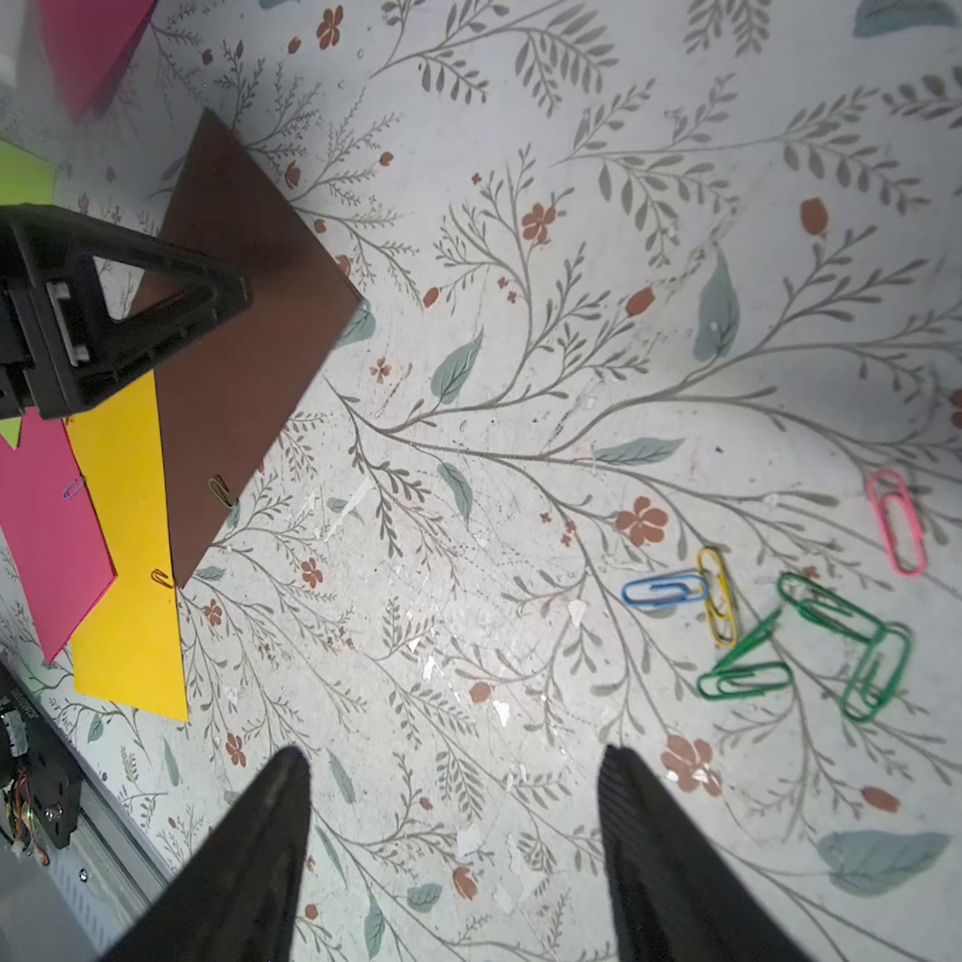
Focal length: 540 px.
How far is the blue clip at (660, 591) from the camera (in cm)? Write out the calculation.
Real size ≈ 2.7 cm
Edges: (623, 599), (706, 583)
Size in the image = √((706 - 623)² + (599 - 583)²) = 85 px
Depth = focal length × real size / size in the image = 540 × 2.7 / 85 = 17.2 cm
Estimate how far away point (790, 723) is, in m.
0.162
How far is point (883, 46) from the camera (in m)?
0.142
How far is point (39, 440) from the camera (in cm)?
41.9
